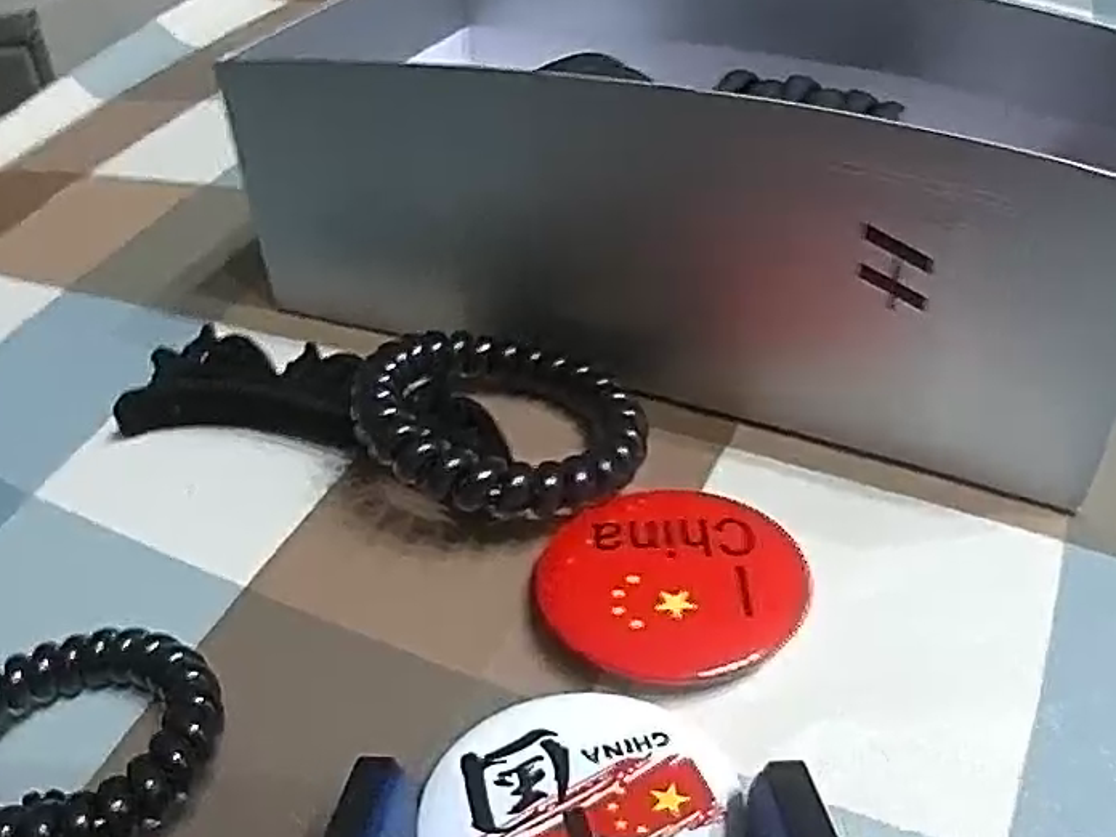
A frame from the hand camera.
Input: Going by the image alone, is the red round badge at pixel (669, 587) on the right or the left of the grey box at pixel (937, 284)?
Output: left
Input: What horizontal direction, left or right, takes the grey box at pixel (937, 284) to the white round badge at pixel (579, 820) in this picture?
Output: left
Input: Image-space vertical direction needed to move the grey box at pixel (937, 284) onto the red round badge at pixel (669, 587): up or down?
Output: down
